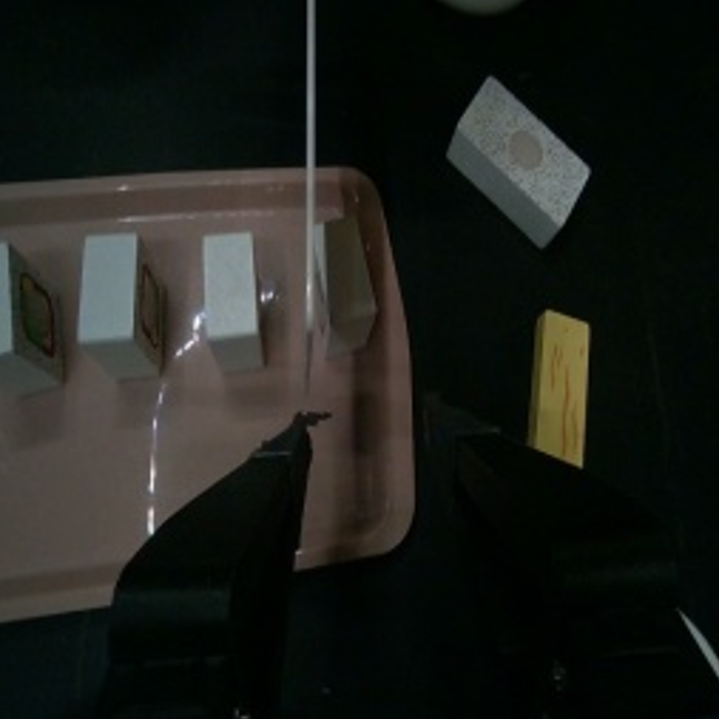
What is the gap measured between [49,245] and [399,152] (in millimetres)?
192

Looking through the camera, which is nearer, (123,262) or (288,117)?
(123,262)

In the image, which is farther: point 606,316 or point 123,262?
point 606,316

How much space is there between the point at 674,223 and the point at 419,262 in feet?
0.538

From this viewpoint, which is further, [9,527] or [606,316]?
[606,316]

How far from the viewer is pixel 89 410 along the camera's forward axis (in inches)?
8.51

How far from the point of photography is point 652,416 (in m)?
0.251

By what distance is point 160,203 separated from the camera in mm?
234

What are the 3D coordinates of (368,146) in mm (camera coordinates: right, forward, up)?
(5, 260, 93)

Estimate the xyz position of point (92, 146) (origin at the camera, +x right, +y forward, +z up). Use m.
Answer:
(-0.143, 0.238, 0.086)

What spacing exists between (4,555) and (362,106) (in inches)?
9.80

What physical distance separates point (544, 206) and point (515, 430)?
0.314 feet

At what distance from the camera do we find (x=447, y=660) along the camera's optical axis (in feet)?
0.697

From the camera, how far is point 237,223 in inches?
9.50

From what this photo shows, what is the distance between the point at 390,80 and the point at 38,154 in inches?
7.72

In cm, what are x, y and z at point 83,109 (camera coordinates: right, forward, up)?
(-14.9, 24.1, 10.2)

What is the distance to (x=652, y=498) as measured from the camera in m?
0.242

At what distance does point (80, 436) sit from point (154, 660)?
0.585ft

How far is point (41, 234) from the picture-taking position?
228 millimetres

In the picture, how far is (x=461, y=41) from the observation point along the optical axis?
0.918 feet

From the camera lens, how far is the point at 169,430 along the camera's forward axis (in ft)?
0.714
